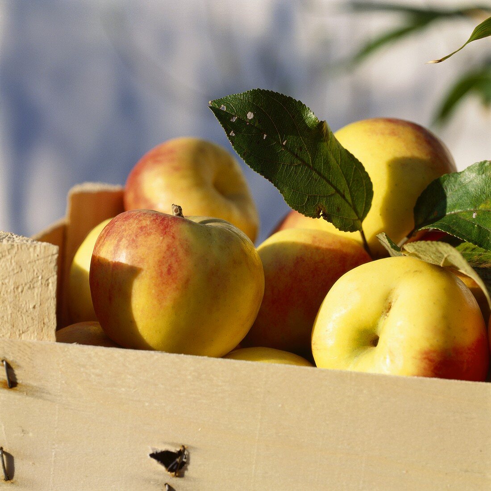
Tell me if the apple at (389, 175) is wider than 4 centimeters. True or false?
true

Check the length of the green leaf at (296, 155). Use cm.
7.9 centimeters

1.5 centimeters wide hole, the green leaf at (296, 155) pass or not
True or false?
false

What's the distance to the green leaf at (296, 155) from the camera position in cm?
35.3 centimeters

